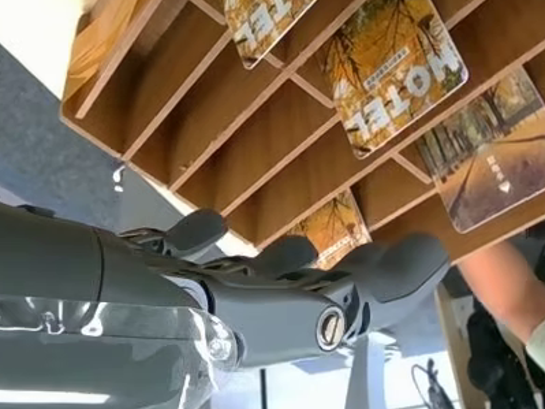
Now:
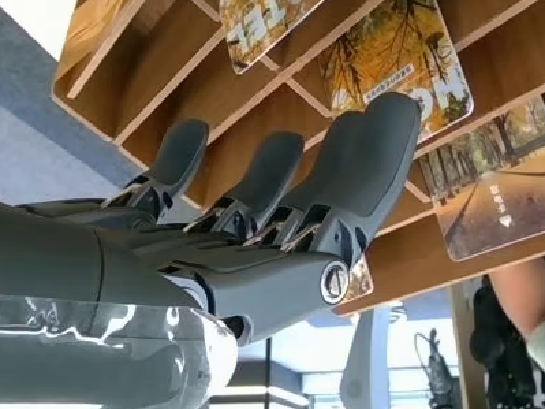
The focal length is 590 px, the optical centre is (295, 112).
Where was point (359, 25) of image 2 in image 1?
[353, 19]
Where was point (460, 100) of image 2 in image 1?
[455, 71]
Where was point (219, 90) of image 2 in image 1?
[224, 96]
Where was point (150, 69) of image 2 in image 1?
[155, 84]
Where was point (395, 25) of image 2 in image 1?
[387, 14]
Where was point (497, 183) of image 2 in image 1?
[493, 154]
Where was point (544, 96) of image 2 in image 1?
[527, 67]
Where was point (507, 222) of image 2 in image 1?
[506, 187]
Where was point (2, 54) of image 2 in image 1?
out of view
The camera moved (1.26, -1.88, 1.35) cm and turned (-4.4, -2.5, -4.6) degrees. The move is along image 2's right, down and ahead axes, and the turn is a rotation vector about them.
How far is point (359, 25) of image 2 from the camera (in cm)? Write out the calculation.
Same point in image 1: (353, 19)
Lens distortion: small
Corrected for the turn = (353, 19) rotated by (4.4, 2.5, 4.6) degrees = (389, -23)
Shift in y = -23 − 25 = -48 px
Pixels from centre = -23 − 112 = -135 px
Depth = (focal length × move down − pixels from centre × move ahead) / shift = (590 × (-1.88) − (-135) × 1.35) / (-48) = (-1109.2 − (-182.25)) / (-48) = -926.95 / (-48) = 19.3 cm
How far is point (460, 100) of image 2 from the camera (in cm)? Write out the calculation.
Same point in image 1: (455, 71)
Lens distortion: small
Corrected for the turn = (455, 71) rotated by (4.4, 2.5, 4.6) degrees = (489, 39)
Shift in y = 39 − 100 = -61 px
Pixels from centre = 39 − 112 = -73 px
Depth = (focal length × move down − pixels from centre × move ahead) / shift = (590 × (-1.88) − (-73) × 1.35) / (-61) = (-1109.2 − (-98.55)) / (-61) = -1010.65 / (-61) = 16.6 cm
